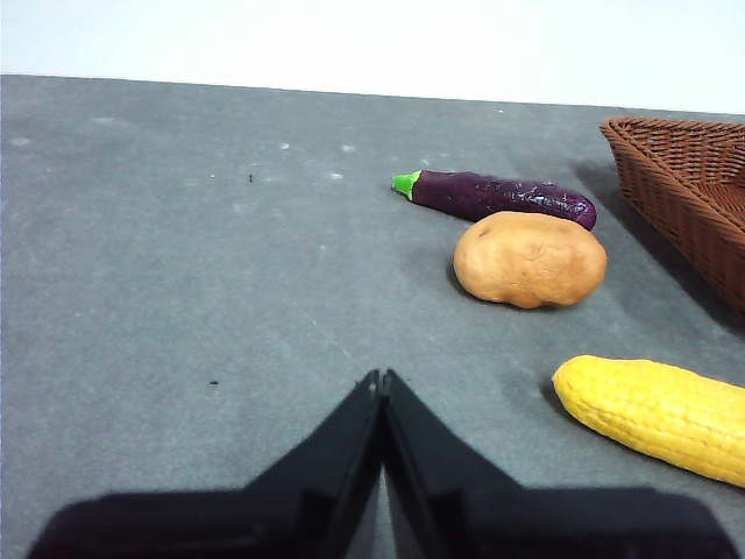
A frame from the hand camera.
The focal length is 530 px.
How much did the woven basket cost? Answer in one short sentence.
The photo can't tell me the basket's price.

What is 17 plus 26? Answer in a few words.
It is 43

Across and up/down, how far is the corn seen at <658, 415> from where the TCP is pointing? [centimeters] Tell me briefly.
That's 12.3cm right and 6.7cm down.

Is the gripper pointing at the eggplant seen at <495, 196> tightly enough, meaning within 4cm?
nope

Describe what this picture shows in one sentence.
A dark gripper is over a grey surface holding a purple eggplant, a tan potato-like item, a yellow corn cob and part of a brown woven basket.

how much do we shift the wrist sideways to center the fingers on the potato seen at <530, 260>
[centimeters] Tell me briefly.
Should be 9.0cm right.

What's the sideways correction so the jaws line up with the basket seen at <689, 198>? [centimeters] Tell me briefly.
I'd say 21.6cm right.

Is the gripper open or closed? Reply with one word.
Closed

